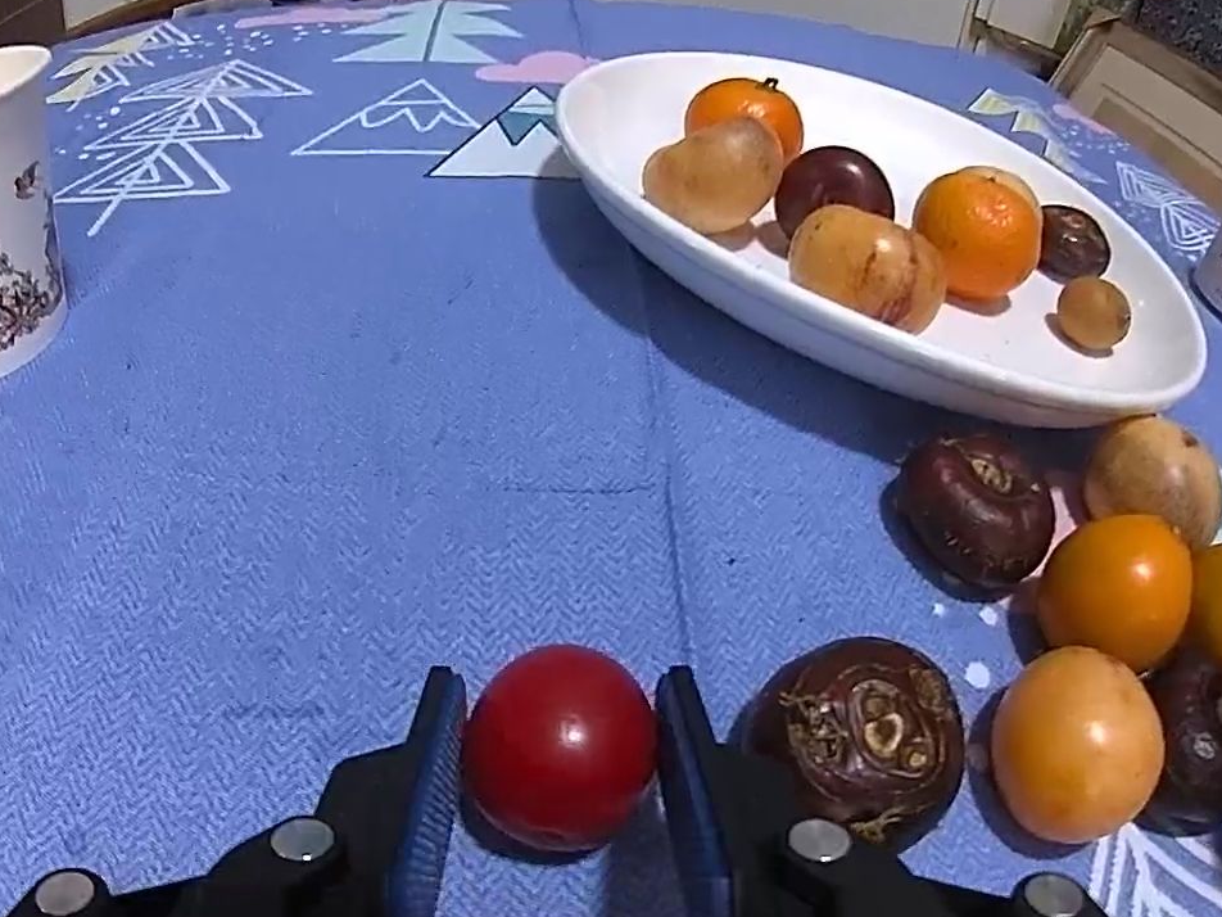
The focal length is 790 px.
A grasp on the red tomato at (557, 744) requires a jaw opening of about 2.8 centimeters.
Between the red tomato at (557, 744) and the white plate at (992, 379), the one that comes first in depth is the red tomato.
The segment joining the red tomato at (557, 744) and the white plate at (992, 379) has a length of 13.4 centimeters.
